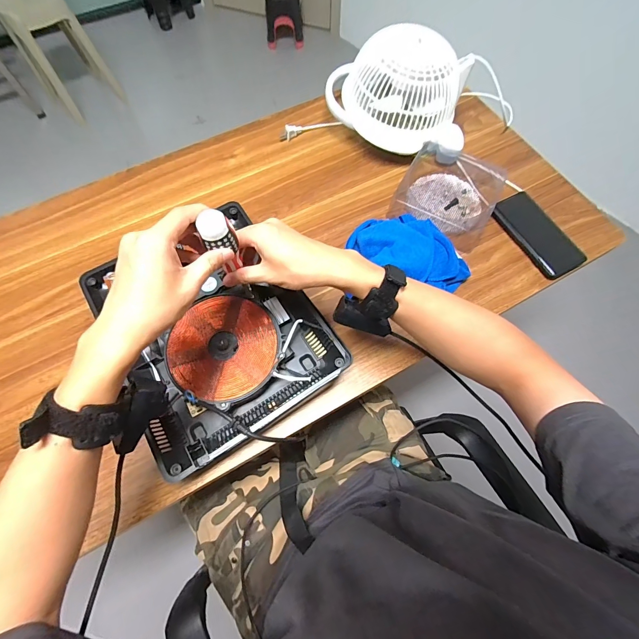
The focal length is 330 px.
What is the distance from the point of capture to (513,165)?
2.277ft

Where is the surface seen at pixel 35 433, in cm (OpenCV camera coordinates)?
(-20.8, 8.4, 24.4)

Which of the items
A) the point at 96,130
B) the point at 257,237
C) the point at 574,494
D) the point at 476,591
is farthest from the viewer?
the point at 96,130

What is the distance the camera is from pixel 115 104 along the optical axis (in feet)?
6.373

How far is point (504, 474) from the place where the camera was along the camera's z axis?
1.627 ft

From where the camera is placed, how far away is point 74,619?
64.8 cm

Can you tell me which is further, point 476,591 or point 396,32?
point 396,32

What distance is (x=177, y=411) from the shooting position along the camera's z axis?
18.41 inches

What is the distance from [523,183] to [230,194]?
58.3 centimetres

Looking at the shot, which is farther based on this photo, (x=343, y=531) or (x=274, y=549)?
(x=274, y=549)

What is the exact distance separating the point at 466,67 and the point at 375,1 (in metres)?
1.768

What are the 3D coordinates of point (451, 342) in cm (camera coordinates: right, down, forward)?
(14.4, 2.5, 36.3)

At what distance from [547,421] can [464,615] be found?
0.174 m

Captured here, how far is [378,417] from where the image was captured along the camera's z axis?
0.662 metres

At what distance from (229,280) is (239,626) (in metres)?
0.541

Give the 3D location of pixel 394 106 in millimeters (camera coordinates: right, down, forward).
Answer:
(137, -387, 605)

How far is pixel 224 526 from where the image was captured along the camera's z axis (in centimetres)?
58.2

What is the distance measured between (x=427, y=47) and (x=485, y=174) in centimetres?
24.4

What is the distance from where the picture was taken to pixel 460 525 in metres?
0.309

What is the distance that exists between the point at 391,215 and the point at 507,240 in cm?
21.5

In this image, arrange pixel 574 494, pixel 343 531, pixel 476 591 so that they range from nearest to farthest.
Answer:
pixel 476 591 → pixel 574 494 → pixel 343 531

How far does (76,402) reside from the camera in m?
0.264
